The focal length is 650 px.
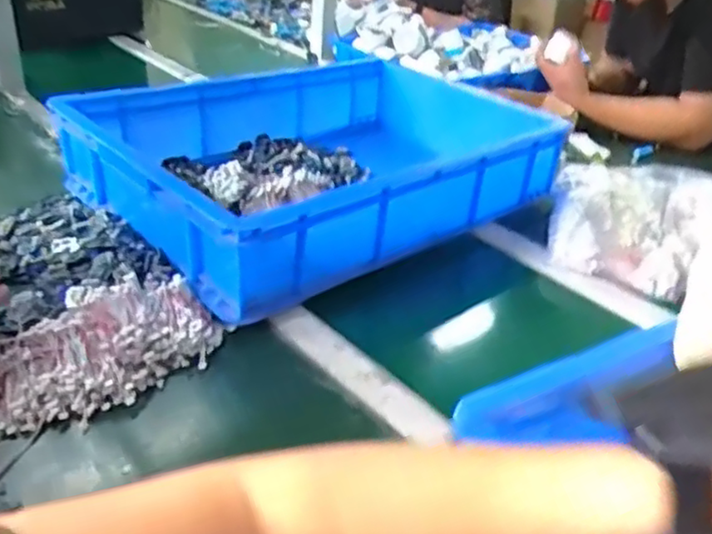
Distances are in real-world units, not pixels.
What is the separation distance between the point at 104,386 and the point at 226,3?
1.815 m

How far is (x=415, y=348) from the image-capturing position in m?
0.802

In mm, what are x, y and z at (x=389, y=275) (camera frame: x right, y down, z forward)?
(41, 10, 782)

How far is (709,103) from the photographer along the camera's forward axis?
1.227 metres

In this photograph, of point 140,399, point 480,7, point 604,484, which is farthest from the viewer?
point 480,7

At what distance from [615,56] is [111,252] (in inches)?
51.38

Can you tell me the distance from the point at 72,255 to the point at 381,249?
0.340 m

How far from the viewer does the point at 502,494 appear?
0.273m

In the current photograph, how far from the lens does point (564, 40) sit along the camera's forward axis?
1283 millimetres

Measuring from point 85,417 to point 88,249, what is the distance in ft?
0.762

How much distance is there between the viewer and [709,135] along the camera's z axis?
1.265m

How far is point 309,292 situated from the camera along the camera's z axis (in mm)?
720

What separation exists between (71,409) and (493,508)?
0.422 meters

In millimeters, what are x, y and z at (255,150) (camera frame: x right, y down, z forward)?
(-159, -186, 1049)

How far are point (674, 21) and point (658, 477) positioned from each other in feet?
4.301

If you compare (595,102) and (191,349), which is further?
(595,102)

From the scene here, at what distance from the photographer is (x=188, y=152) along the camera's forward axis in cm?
101.9

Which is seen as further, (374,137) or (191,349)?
(374,137)

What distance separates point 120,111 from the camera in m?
0.892

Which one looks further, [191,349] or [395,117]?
[395,117]

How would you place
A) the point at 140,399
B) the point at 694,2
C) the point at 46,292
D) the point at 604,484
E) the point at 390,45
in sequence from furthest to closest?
the point at 390,45, the point at 694,2, the point at 46,292, the point at 140,399, the point at 604,484

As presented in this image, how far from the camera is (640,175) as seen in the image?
101.5 cm

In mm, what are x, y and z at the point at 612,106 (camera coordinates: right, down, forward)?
(523, -328, 1311)
